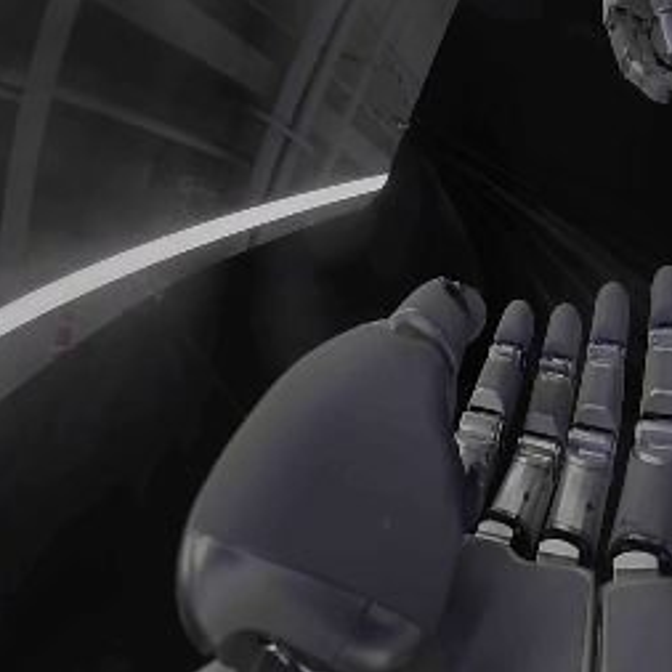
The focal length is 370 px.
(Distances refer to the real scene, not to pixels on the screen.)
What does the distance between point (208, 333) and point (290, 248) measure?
39.7 centimetres

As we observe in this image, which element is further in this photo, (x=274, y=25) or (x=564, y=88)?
(x=274, y=25)

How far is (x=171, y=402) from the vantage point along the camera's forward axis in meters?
0.728

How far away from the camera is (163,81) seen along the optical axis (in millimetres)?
1728

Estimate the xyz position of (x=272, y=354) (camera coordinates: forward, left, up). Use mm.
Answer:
(868, 151, -35)

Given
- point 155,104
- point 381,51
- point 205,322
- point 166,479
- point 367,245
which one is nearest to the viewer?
point 166,479

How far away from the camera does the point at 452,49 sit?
4.186 feet

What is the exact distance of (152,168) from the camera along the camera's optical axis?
1989 mm

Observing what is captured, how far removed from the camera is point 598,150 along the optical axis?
945 millimetres

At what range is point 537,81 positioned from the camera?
41.70 inches

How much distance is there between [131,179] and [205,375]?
1.682 metres

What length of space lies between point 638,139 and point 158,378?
1.489m

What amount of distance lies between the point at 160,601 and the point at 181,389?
13.66 inches

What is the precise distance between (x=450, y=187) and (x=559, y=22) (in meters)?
0.674

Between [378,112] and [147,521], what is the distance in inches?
107.11

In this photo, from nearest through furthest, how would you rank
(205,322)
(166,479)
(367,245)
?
1. (166,479)
2. (205,322)
3. (367,245)

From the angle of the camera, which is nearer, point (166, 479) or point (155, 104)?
point (166, 479)

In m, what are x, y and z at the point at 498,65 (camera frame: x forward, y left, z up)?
(1.156, -0.594, 0.844)

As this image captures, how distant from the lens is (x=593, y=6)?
86.4 cm

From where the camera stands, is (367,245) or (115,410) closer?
(115,410)

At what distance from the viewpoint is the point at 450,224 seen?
1.192 meters

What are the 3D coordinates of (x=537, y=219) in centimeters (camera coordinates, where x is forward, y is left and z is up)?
(112.9, -70.5, 33.4)

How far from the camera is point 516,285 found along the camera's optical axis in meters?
1.009
